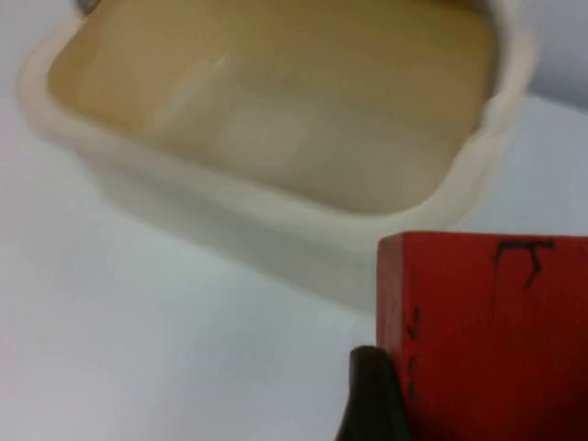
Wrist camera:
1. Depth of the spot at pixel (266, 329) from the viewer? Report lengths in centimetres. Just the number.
43.6
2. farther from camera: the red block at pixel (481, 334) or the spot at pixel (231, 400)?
spot at pixel (231, 400)
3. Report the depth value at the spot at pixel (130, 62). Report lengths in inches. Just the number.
19.8
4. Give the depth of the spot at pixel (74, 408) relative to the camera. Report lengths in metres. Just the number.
0.415
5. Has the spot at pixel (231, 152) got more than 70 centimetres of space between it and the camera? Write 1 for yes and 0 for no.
0
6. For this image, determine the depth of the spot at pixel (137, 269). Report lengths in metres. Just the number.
0.473
